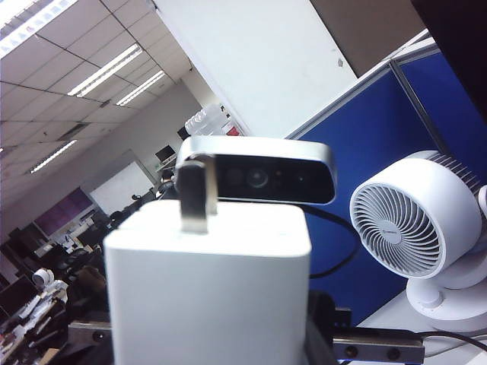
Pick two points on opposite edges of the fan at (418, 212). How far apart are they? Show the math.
True size ~ 29.0 cm
Edge pixels: (418, 152), (418, 312)
Size in the image = 312 - 152 = 160 px
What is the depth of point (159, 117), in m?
5.555
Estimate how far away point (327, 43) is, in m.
1.645
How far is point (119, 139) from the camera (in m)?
5.546
